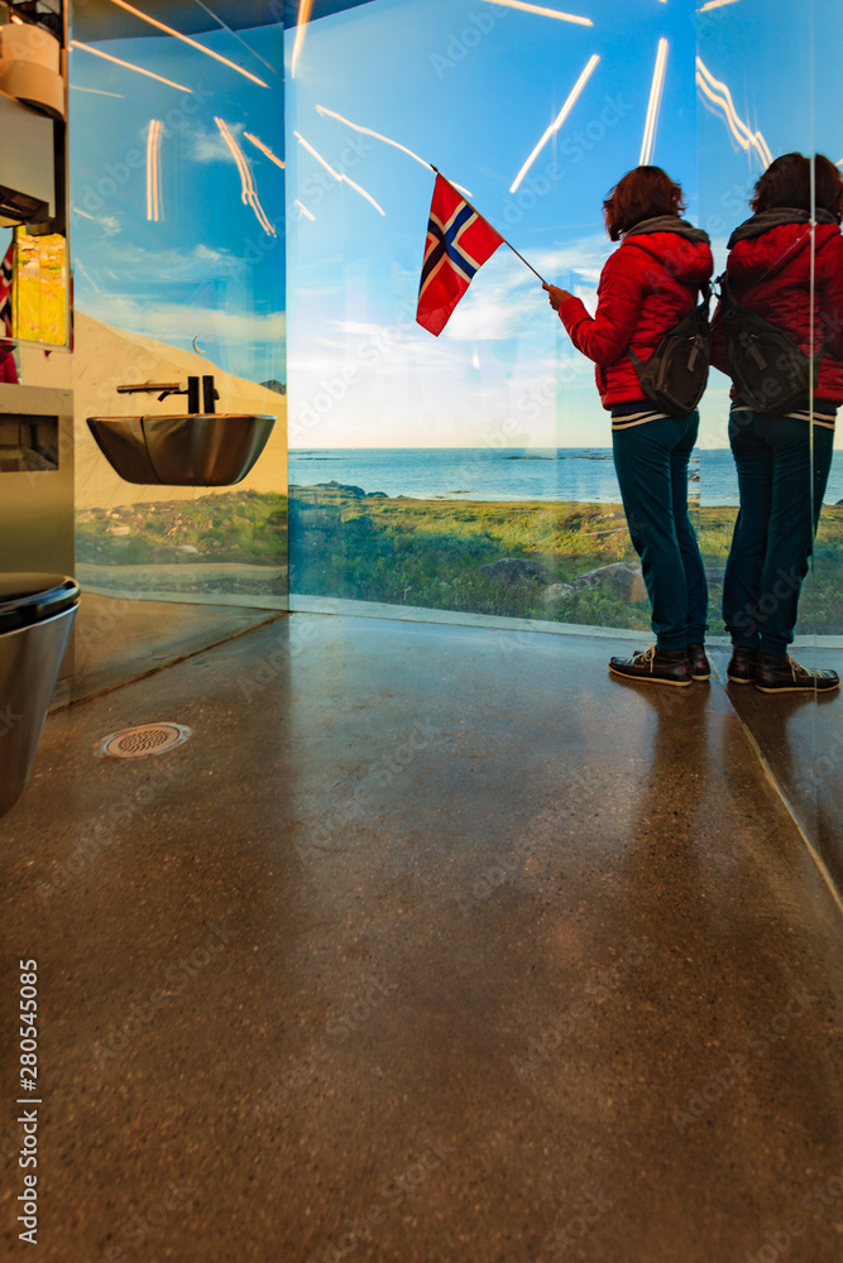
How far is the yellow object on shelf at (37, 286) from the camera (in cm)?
247.7
